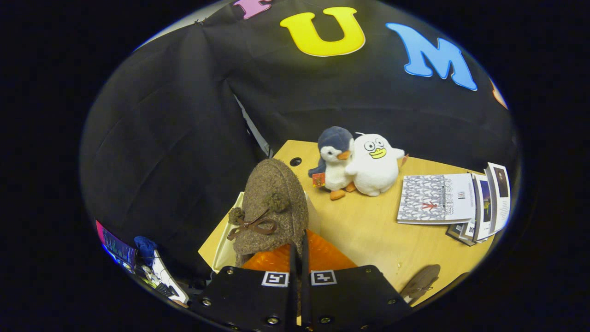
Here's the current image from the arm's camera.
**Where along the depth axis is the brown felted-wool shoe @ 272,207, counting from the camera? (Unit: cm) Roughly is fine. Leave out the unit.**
12

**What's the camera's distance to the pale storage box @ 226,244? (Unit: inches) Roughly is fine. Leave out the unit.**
12

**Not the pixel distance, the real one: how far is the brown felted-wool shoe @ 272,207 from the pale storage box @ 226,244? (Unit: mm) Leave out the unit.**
284

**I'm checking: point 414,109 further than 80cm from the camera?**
no

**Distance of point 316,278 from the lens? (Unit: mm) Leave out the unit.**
61

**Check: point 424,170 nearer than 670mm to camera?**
yes

